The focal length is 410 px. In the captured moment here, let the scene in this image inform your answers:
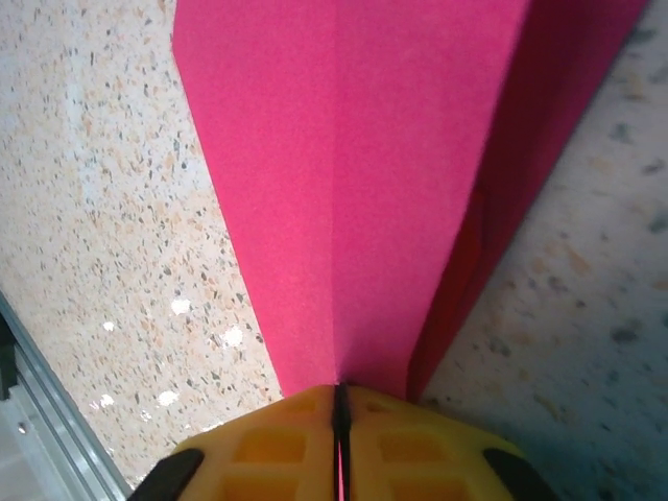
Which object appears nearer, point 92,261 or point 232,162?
point 232,162

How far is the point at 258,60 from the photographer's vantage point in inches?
3.55

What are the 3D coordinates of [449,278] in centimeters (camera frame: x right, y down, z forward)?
(2.0, 0.4, 7.3)

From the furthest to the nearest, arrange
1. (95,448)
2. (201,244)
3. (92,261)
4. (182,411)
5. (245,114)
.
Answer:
(95,448), (92,261), (182,411), (201,244), (245,114)

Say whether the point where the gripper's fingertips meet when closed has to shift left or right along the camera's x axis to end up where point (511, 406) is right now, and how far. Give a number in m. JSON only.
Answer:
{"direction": "right", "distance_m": 0.029}

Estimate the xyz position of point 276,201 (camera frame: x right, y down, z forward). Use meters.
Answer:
(-0.014, -0.012, 0.096)

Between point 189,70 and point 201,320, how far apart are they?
0.237ft

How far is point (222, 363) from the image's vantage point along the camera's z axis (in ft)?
0.411

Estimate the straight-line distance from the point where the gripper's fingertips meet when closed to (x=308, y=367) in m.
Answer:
0.013

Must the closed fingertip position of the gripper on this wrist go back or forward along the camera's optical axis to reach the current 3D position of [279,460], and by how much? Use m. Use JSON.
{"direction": "back", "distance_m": 0.022}

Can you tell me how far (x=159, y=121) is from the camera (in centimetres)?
12.0

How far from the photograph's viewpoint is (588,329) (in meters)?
0.061

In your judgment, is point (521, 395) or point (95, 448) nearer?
point (521, 395)

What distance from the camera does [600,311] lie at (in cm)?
5.9

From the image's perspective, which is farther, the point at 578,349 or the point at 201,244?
the point at 201,244

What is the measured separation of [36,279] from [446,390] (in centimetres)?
24.2

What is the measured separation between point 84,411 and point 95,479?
0.044 m

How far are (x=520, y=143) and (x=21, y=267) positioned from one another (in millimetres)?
281

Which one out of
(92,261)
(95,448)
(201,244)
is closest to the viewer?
(201,244)

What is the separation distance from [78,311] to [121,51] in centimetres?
12.8

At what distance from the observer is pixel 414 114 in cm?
6.9

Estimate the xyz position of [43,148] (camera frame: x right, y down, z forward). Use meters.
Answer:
(-0.132, -0.048, 0.182)

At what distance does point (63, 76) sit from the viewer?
154 mm

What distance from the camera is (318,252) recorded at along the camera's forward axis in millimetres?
90

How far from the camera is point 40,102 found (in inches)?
6.82

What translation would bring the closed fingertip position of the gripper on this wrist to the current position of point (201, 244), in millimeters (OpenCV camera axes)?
(-40, -38, 26)

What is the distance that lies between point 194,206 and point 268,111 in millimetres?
41
